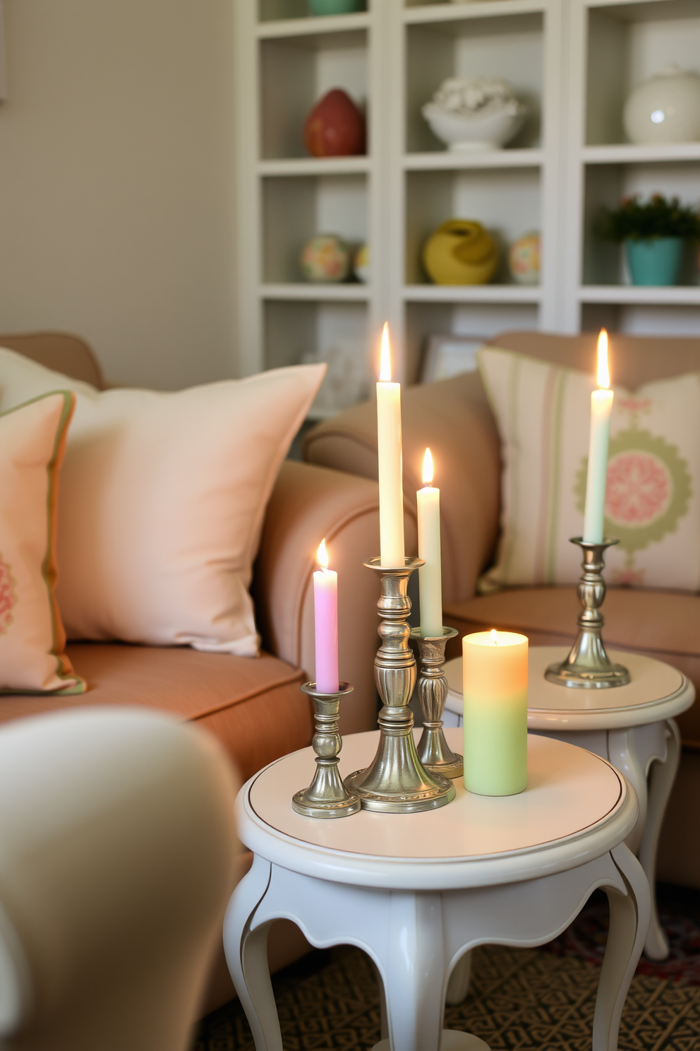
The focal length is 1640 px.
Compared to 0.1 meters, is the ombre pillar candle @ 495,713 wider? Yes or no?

no

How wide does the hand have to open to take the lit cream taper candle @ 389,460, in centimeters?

roughly 2.0 centimeters

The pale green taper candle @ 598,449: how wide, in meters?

Probably around 0.020 meters.

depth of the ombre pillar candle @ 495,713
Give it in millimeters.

Looks like 1585 millimeters.

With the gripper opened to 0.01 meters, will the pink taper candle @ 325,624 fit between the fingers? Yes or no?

no

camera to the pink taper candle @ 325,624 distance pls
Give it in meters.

Depth: 1.526 meters.

